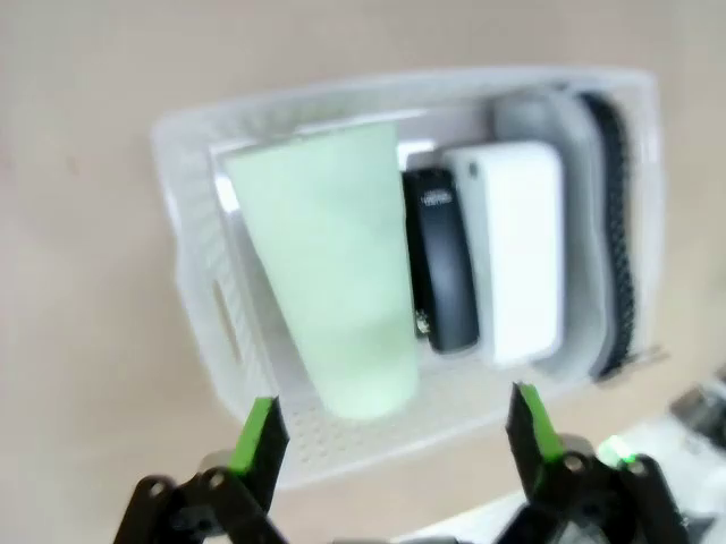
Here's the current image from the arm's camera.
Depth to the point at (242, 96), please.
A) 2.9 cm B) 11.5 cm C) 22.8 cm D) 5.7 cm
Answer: C
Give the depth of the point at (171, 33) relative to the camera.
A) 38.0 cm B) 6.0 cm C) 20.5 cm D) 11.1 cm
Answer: C
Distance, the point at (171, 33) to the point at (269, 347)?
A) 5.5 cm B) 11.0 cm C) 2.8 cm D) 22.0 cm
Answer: D
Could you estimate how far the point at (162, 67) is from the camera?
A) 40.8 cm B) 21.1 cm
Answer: B
